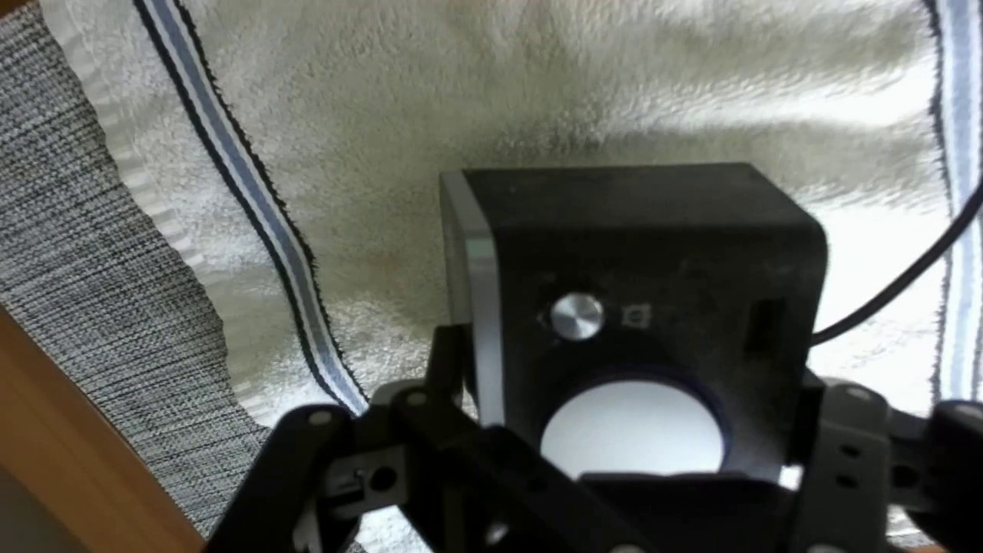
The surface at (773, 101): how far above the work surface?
It's 0.0 cm up.

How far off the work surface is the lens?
It's 19.3 cm up.

